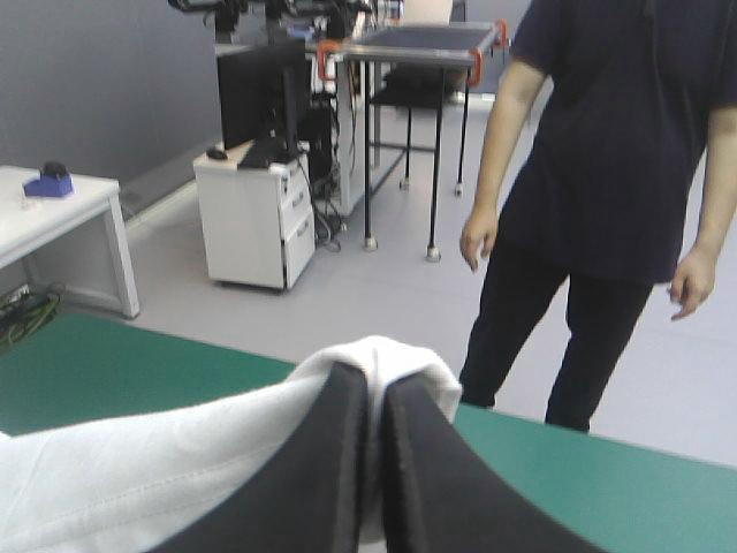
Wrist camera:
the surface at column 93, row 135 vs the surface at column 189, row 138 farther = surface at column 189, row 138
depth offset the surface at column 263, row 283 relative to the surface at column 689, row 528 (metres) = 1.9
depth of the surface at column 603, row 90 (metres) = 1.0
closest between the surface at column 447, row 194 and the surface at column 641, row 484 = surface at column 641, row 484
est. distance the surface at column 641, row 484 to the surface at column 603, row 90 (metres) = 0.7
